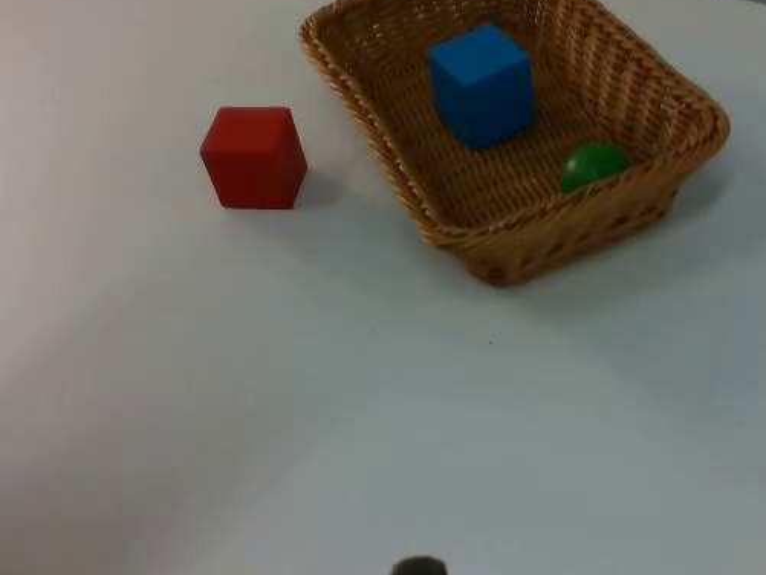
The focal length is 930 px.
Input: If fog creeps into the image from the top edge, which of the green ball at pixel (597, 161) or the blue cube at pixel (480, 69) is swallowed first?
Output: The blue cube.
Input: Suppose I mirror this picture across its vertical axis. Would the red cube at pixel (253, 156) then appear on the right or left?
Output: Right.
Input: Suppose someone at the camera is told the red cube at pixel (253, 156) is rightward of the green ball at pixel (597, 161). Were they told the truth?
Output: No.
Input: If the blue cube at pixel (480, 69) and the green ball at pixel (597, 161) swapped places, which way would the blue cube at pixel (480, 69) have to move across the image, right or left?
Output: Right.
Input: If you slide a card upward over the picture from the bottom, which of the red cube at pixel (253, 156) or the blue cube at pixel (480, 69) disappears later?
Output: The blue cube.
Input: With the gripper at the image centre, which of its sides is less likely to bump the wicker basket at pixel (650, 106), left or right?
Output: Left.
